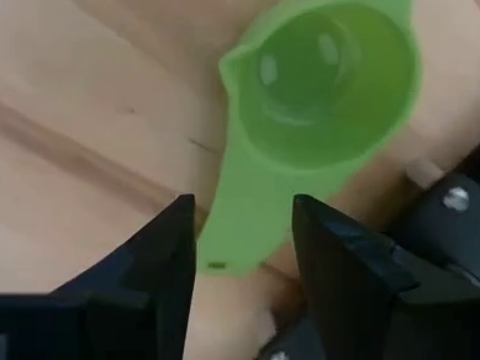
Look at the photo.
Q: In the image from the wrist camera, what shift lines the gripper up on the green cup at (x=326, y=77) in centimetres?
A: Right: 3.2 cm, then up: 2.6 cm
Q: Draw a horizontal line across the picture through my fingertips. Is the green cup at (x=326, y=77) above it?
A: Yes
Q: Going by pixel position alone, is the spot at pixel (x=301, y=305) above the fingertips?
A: No
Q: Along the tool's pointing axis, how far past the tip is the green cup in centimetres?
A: 5.1 cm
